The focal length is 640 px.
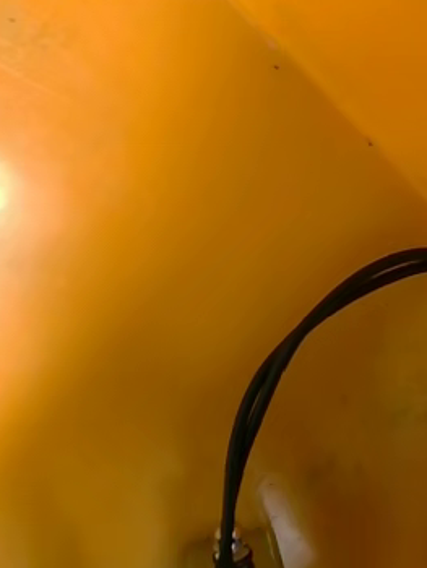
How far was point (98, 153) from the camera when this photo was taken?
3.41 inches

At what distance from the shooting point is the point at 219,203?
0.09 meters

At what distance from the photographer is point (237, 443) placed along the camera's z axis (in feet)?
0.32

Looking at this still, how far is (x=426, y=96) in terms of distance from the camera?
0.09m

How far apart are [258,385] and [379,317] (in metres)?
0.02

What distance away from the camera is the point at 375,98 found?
8.8cm

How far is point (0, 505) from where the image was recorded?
3.88 inches

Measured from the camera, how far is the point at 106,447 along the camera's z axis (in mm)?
98

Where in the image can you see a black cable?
(294, 348)

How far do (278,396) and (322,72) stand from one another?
4.8 cm

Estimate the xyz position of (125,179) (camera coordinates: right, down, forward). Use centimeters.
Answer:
(-1.2, -1.4, 8.8)

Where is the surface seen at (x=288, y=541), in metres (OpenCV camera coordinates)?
(0.012, 0.043, 0.105)

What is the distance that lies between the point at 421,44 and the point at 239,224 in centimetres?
3.5

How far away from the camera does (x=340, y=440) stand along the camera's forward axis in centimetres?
10.1

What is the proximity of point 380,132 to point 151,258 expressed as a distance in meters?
0.04

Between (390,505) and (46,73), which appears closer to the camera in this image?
(46,73)
